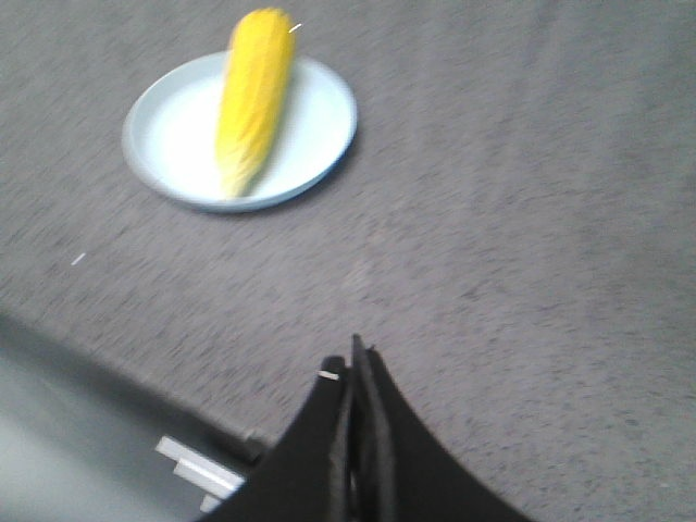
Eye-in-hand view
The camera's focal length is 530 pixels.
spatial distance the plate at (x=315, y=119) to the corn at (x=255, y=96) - 6.4 centimetres
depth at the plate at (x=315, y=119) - 46.4 centimetres
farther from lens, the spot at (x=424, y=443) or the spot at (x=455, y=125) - the spot at (x=455, y=125)
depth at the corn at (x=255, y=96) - 41.8 centimetres
